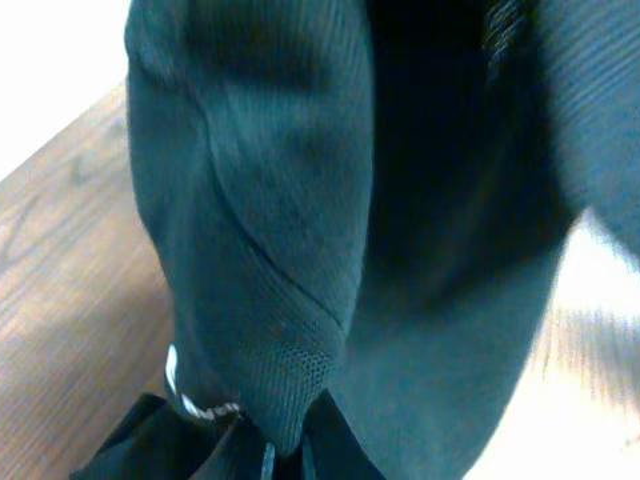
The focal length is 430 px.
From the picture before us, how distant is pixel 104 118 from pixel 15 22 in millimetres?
149

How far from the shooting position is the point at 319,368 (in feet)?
0.260

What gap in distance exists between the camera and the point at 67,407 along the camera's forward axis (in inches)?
13.59

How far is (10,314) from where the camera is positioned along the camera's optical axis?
1.291 ft

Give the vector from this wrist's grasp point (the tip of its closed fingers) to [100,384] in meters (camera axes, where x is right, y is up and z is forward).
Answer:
(-0.181, -0.091, 0.264)

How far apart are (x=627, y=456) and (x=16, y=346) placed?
520mm

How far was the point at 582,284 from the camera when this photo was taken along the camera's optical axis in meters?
0.448

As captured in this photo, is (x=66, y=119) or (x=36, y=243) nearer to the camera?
(x=36, y=243)

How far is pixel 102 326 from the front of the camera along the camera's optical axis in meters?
0.392

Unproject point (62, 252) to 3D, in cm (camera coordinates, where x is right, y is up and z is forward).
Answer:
(-27.6, -1.4, 44.0)

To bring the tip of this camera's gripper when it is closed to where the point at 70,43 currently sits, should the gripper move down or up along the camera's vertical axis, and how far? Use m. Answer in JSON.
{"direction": "up", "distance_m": 0.290}

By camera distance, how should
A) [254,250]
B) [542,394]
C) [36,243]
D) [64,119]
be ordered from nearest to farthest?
[254,250]
[542,394]
[36,243]
[64,119]

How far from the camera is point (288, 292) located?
8.2 cm

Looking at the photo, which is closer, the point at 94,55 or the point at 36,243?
the point at 36,243

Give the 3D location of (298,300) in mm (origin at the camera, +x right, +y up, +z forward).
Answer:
(-4, -11, 81)

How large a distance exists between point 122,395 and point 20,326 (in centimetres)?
13.0

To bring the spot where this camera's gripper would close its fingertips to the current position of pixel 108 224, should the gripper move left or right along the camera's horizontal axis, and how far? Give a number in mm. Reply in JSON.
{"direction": "left", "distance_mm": 228}

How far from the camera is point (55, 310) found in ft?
1.307

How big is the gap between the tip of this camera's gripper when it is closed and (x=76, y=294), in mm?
393

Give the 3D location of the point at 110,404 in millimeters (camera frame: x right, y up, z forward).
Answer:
(-177, -139, 349)

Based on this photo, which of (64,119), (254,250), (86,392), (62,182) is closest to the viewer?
(254,250)

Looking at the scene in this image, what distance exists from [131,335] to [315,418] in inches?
14.41

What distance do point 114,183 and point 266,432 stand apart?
19.87 inches

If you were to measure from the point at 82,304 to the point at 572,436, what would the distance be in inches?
17.49

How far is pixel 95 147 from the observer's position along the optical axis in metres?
0.542

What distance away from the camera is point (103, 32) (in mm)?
580

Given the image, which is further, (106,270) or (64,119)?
(64,119)
